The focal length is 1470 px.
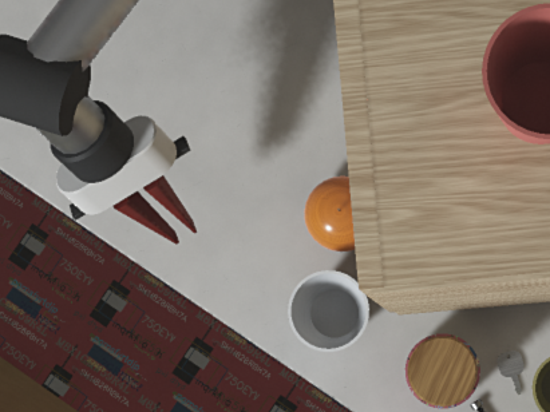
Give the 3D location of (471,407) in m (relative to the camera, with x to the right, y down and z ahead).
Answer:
(0.200, 0.205, 1.490)

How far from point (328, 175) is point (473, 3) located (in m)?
0.529

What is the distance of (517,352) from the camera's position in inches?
58.86

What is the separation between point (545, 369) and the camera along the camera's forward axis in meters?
1.455

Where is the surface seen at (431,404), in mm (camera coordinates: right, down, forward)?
(151, 191, 1408)

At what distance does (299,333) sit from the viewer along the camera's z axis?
1449mm

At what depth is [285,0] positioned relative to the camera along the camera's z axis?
156.6 centimetres

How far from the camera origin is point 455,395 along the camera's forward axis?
54.67 inches

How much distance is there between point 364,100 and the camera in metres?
1.032

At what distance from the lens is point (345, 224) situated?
1464 mm

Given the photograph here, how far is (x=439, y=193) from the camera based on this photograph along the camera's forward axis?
102.0 centimetres

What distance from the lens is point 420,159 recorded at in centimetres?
102.4

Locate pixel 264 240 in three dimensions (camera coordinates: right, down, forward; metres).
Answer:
(-0.011, 0.036, 1.543)
